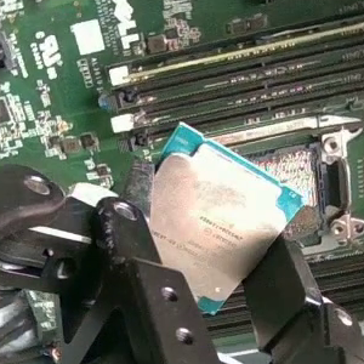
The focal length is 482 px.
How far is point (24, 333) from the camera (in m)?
0.31
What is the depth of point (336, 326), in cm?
11.7
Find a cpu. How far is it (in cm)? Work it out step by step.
Position in the image: (221, 217)
Edges: (154, 174), (260, 259)
Apparent size = √((260 - 154)² + (259 - 174)²) = 136 px
Physical size ≈ 4.1 cm
Distance from the camera = focal length × physical size / apparent size = 482 × 4.1 / 136 = 14.5 cm
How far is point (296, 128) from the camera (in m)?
0.24
